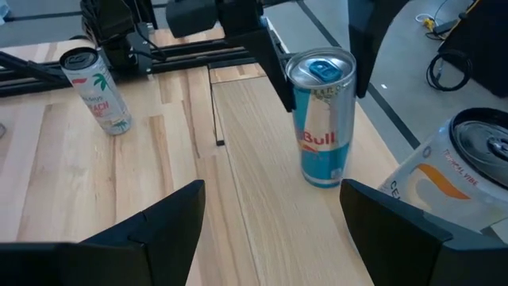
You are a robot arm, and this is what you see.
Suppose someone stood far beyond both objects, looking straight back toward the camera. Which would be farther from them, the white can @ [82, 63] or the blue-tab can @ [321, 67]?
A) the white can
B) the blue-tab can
B

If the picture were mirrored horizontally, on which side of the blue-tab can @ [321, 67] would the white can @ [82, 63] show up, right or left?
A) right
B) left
A

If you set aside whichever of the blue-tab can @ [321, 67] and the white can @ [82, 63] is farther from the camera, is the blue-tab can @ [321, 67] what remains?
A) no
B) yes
B

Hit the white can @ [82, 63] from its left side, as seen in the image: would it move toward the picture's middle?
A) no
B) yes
B

